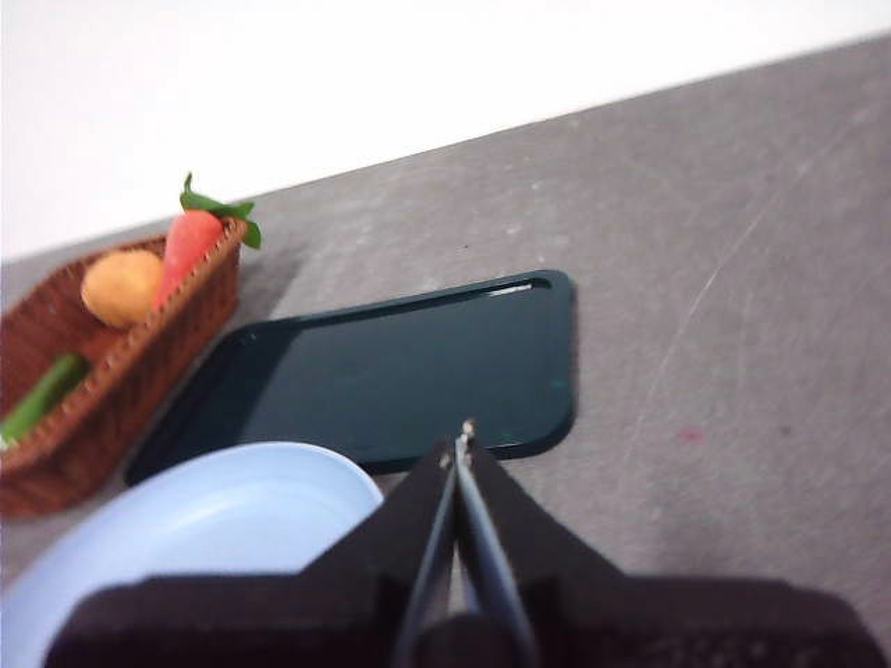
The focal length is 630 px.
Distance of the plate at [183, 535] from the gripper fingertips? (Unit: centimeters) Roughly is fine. around 25 cm
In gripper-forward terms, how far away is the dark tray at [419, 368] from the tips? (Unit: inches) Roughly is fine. around 9 in
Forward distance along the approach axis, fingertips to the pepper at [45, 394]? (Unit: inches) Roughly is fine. around 10 in
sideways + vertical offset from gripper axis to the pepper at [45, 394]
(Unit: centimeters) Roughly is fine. left by 27 cm, down by 12 cm
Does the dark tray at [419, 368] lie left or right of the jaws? left
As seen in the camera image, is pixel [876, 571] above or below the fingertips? below
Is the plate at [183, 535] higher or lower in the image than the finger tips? lower
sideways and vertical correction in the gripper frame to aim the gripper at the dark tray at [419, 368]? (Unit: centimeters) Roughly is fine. left by 2 cm, down by 9 cm
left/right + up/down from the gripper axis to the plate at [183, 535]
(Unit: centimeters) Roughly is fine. left by 14 cm, down by 14 cm
